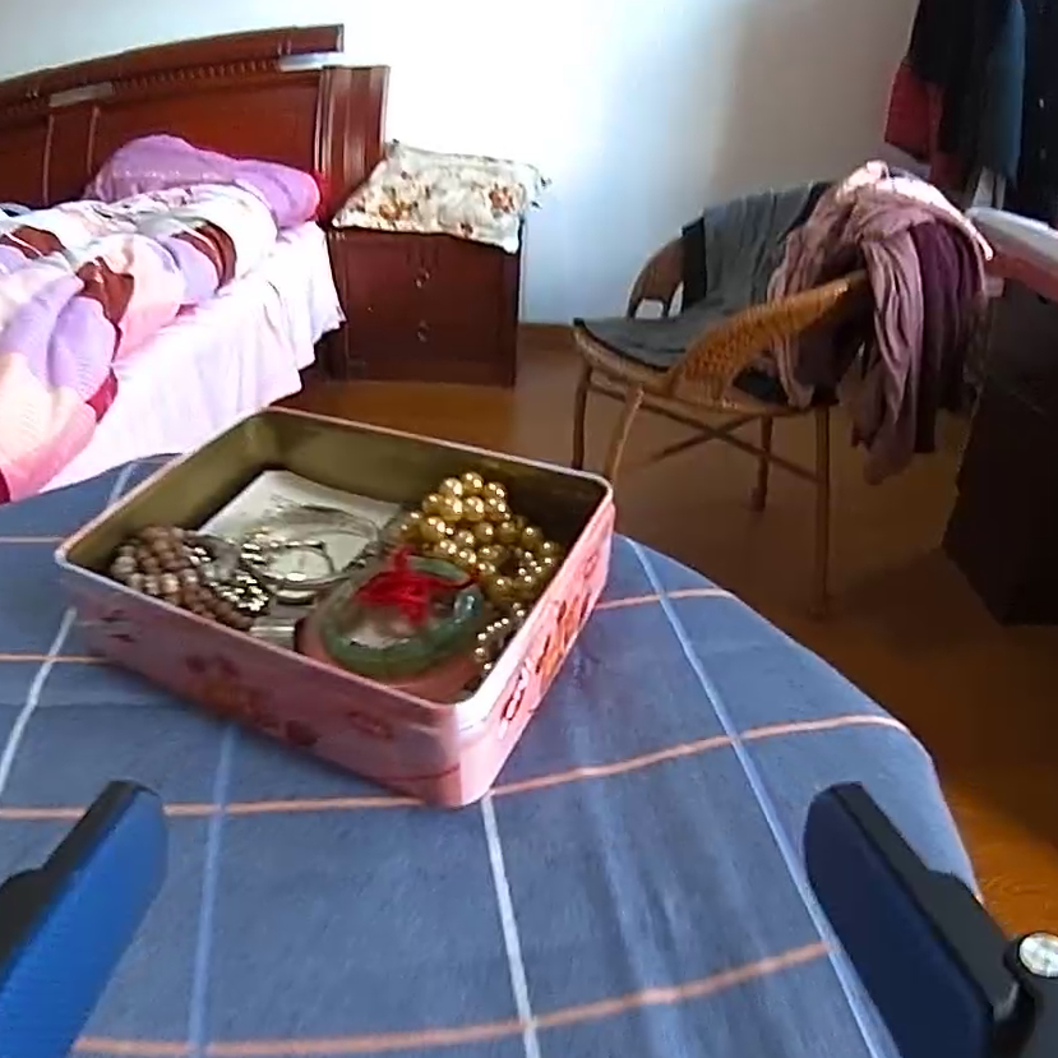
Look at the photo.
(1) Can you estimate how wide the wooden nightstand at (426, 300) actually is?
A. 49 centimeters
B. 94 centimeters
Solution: A.
